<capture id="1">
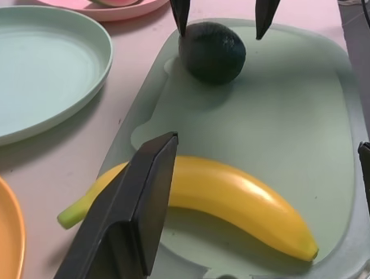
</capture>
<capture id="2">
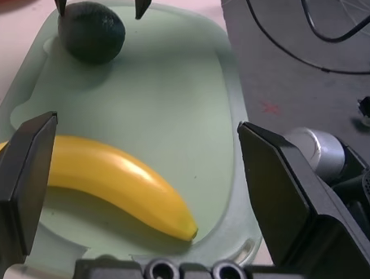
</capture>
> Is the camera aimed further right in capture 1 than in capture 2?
no
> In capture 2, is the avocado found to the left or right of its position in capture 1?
left
